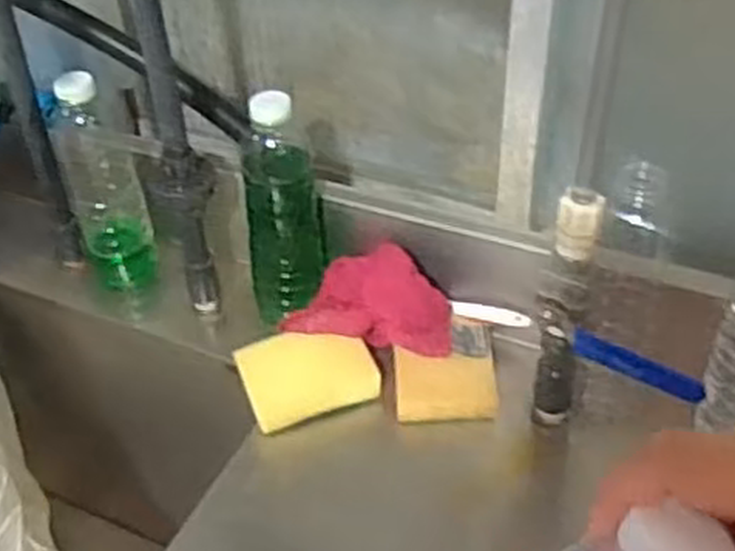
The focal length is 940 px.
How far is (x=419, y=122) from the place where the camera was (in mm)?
872

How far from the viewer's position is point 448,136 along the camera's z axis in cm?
86.7

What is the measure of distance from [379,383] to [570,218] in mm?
222

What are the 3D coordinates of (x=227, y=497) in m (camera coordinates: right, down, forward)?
(-0.102, 0.162, 0.689)

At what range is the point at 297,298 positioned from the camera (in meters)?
0.810

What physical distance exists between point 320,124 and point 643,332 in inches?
15.03

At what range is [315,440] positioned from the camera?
0.726 m

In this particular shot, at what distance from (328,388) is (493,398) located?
0.412 ft

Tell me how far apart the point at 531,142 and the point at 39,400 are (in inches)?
23.28

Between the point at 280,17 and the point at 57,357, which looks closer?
the point at 280,17

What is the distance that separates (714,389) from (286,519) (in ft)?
1.037

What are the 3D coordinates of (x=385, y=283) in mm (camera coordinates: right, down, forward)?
(13, 6, 730)

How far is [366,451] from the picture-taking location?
732 millimetres

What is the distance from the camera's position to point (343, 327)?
0.763 m

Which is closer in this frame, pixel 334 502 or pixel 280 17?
pixel 334 502

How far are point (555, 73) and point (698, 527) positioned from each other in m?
0.504

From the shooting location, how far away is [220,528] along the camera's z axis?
67.5 centimetres

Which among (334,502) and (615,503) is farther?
(334,502)

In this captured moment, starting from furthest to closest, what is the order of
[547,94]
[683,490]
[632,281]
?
[547,94] → [632,281] → [683,490]

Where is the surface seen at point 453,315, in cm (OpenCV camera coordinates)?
(7.0, 3.3, 78.3)

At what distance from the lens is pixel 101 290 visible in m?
0.888

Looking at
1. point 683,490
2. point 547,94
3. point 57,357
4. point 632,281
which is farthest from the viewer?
point 57,357

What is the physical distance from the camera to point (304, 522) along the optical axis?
70.0 cm
